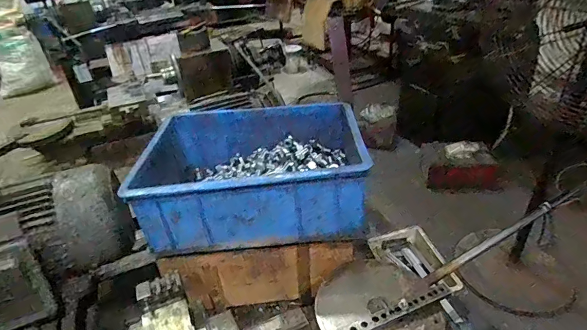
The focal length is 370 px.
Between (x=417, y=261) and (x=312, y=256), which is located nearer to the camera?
(x=312, y=256)

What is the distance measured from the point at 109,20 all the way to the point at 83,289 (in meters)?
2.375

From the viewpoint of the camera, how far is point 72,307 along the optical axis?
26.28 inches

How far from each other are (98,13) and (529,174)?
2888mm

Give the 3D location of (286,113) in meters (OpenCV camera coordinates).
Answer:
(-0.017, -0.116, 0.836)

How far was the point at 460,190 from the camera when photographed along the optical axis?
2.314 metres

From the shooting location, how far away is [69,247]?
649 mm

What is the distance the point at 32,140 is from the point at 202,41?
2.119ft

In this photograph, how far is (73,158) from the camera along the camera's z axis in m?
1.299

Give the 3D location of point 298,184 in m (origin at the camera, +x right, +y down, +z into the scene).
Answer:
(0.008, 0.031, 0.585)

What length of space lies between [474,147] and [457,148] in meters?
0.146

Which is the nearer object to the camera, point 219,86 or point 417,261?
point 417,261

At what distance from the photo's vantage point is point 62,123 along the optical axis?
50.09 inches

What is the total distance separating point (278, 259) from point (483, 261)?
1318mm

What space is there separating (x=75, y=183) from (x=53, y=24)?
2249 mm

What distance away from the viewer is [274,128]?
0.853 m

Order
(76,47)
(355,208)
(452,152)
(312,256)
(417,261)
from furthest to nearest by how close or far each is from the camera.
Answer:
(76,47) > (452,152) > (417,261) > (312,256) > (355,208)

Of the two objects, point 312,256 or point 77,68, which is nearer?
point 312,256

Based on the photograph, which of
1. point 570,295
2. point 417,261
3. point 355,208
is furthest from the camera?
point 570,295

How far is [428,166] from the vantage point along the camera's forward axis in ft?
7.701

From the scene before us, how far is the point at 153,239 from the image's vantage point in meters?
0.626

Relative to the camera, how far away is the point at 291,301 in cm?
74.5

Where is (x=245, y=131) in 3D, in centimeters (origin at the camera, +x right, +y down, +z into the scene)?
(-10.9, -7.6, 85.6)
